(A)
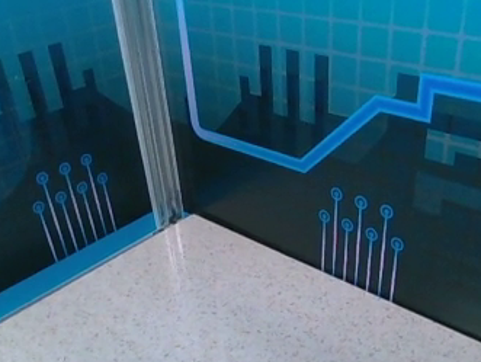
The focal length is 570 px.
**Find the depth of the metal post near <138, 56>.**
87 cm.

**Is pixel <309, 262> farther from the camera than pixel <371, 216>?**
Yep.

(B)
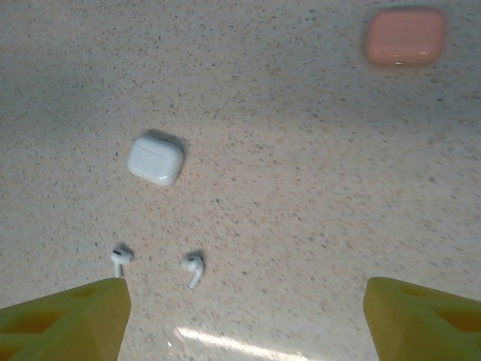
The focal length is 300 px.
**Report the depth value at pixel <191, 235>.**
30 cm.

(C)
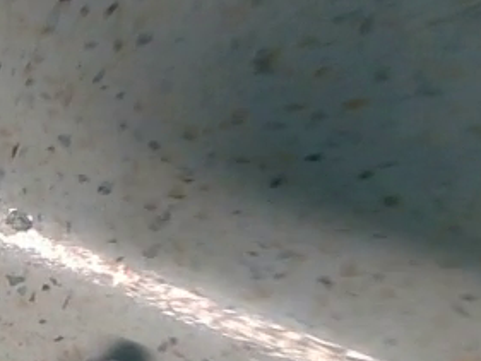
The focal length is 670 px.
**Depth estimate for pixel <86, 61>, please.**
13 cm.

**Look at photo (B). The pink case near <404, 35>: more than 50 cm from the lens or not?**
Nope.

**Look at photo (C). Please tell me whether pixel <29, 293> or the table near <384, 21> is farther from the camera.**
Pixel <29, 293>.

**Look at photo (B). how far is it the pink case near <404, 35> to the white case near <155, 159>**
25 cm.

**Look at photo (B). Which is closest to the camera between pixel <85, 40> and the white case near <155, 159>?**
The white case near <155, 159>.

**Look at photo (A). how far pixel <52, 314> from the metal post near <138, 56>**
39 cm.

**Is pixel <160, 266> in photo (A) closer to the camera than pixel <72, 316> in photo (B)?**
Nope.

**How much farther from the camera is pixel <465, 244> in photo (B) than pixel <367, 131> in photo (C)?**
10 cm.

